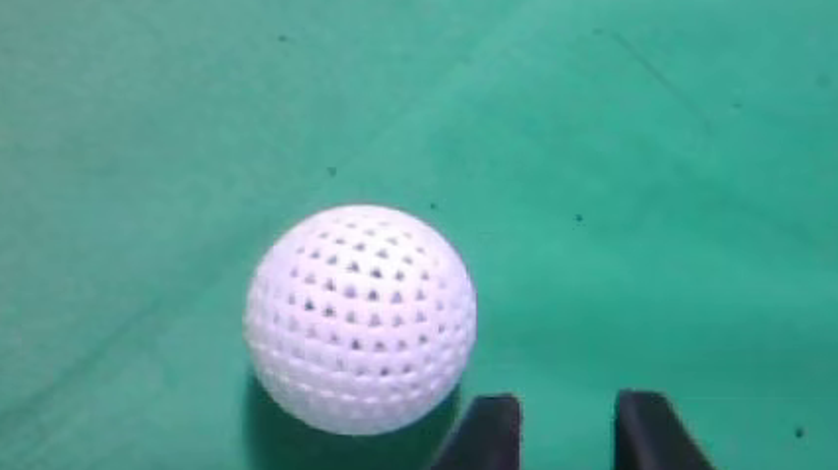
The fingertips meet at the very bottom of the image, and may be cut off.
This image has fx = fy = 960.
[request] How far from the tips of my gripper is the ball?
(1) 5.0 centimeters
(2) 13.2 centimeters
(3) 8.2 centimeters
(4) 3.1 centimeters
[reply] 1
